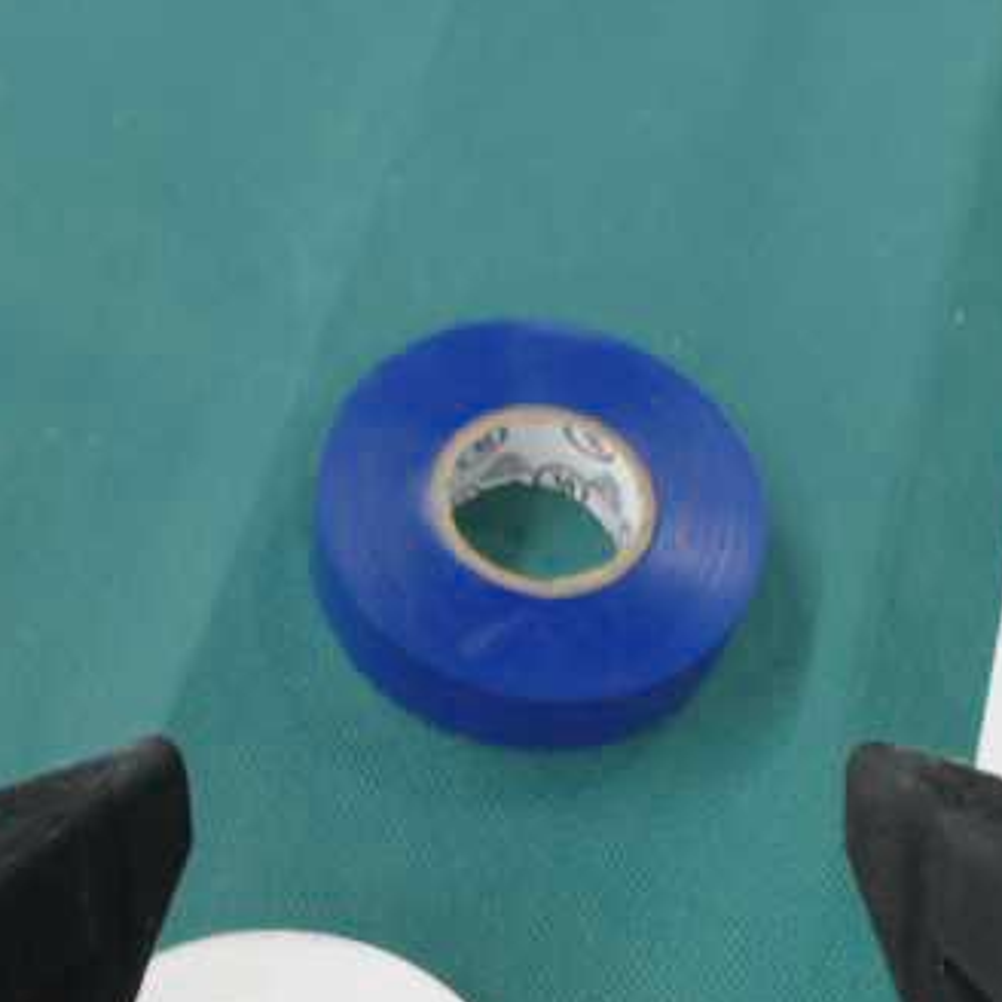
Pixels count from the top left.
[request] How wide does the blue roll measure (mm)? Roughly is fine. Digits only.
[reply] 73
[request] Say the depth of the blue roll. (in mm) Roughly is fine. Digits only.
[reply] 305
